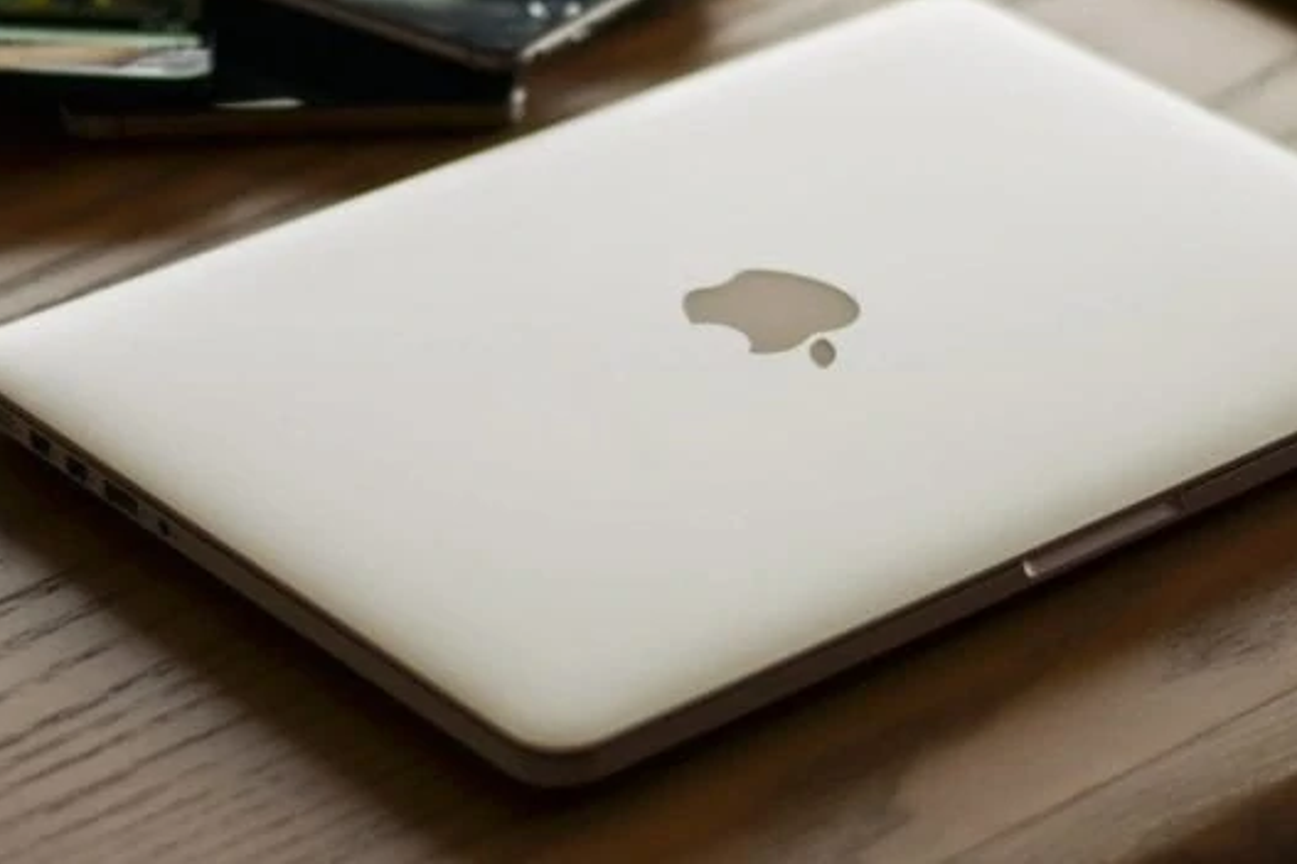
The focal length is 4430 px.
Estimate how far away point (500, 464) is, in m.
1.07
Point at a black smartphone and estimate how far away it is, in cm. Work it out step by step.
Location: (296, 87)
Opposite edges: (60, 92), (518, 82)
Span in the image = √((518 - 60)² + (92 - 82)²) = 458 px
Real span ≈ 13.0 cm
Distance from the camera = focal length × real span / span in the image = 4430 × 13.0 / 458 = 125.7 cm
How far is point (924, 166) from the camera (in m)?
1.19
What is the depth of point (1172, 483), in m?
1.09
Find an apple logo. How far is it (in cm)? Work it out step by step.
Location: (776, 311)
Opposite edges: (685, 299), (855, 321)
Span in the image = √((855 - 685)² + (321 - 299)²) = 171 px
Real span ≈ 4.4 cm
Distance from the camera = focal length × real span / span in the image = 4430 × 4.4 / 171 = 114.0 cm
